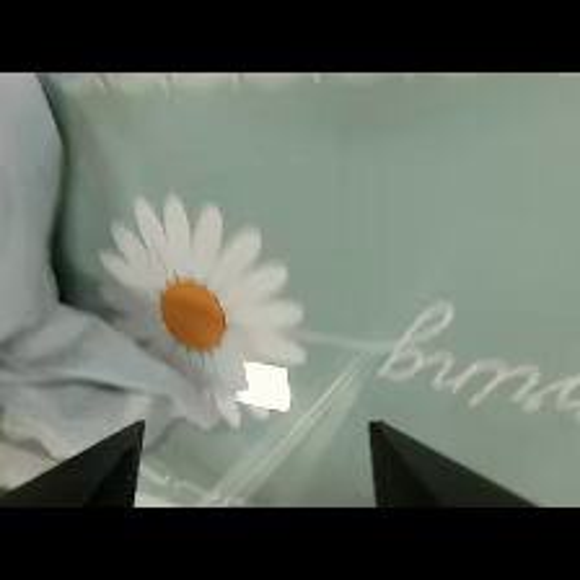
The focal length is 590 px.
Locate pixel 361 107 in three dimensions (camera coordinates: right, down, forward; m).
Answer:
(0.041, -0.080, 0.222)

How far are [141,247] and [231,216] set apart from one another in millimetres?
61

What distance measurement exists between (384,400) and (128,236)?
0.153 m

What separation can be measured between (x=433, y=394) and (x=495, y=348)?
0.035 meters

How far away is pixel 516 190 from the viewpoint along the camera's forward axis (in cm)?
20.6

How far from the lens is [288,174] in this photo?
24.8 cm

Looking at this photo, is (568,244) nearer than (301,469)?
Yes

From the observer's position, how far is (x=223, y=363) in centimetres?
30.9

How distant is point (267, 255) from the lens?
26.8 centimetres

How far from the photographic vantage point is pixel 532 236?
209 millimetres

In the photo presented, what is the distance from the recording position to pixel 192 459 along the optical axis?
1.164 feet

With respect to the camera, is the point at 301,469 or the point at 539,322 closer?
the point at 539,322

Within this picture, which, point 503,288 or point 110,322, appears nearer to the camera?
point 503,288

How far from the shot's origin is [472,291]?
0.227 m

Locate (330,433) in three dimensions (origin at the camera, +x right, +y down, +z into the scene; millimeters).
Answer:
(39, 55, 292)

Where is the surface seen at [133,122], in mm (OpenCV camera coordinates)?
(-55, -93, 276)

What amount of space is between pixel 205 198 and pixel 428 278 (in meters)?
0.106

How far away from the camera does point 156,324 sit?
32.4cm

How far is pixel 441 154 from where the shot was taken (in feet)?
0.701

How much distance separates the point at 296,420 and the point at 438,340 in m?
0.089

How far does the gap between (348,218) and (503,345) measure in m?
0.078
